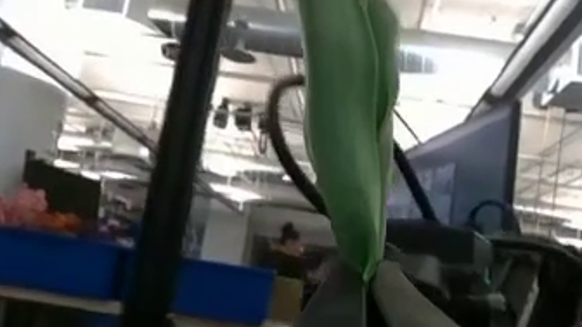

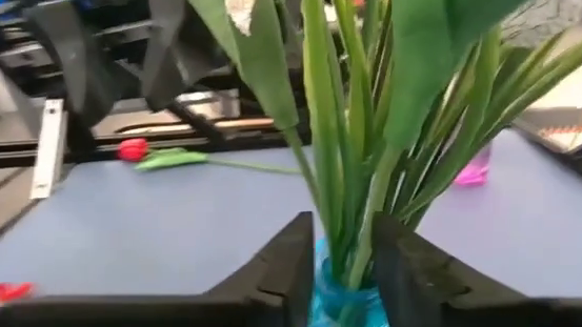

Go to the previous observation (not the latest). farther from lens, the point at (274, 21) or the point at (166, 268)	The point at (274, 21)
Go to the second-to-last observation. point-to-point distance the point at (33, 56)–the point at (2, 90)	1.0 feet
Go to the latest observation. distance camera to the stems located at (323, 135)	0.3 feet
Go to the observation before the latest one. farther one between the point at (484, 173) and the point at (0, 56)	The point at (0, 56)
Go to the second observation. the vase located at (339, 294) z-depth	0.4 feet
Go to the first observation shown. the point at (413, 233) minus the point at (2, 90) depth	-11.4 feet
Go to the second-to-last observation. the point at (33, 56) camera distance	12.4 feet
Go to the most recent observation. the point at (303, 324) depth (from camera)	0.3 feet
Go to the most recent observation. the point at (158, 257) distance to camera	1.2 feet
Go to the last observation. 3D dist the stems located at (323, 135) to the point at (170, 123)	2.0 feet
